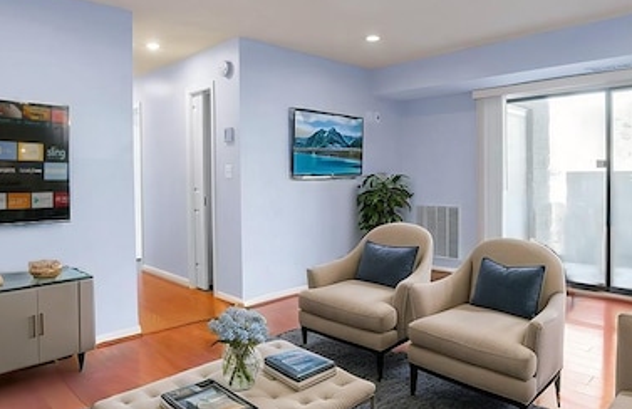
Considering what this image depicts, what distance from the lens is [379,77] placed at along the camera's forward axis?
18.6ft

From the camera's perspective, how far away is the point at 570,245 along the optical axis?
4938mm

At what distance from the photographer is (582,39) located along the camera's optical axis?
384cm

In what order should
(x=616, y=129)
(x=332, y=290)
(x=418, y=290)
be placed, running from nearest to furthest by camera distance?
(x=418, y=290), (x=332, y=290), (x=616, y=129)

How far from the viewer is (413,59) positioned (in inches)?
206

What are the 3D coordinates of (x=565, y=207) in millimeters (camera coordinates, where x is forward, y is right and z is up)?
(4932, 2762, -18)

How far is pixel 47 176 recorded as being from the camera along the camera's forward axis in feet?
11.3

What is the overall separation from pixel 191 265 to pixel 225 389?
3.47 meters

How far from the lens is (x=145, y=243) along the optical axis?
20.8 ft

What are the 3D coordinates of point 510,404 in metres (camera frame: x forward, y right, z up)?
(2.64, 1.11, -1.12)

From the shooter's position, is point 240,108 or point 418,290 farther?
point 240,108

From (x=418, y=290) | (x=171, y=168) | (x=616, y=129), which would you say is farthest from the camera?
(x=171, y=168)

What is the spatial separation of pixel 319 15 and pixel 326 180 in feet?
6.67

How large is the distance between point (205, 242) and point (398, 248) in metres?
2.53

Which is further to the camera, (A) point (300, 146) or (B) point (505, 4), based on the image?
(A) point (300, 146)

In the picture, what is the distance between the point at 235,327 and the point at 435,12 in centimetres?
294

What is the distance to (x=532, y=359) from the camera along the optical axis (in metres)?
2.28

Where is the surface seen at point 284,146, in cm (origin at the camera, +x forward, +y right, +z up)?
(487, -32, 63)

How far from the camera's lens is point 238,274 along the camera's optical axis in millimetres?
4651

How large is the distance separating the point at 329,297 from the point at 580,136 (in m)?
3.36

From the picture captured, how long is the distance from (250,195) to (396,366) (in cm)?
219

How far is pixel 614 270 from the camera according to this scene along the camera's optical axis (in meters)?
4.62

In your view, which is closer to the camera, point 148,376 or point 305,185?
point 148,376
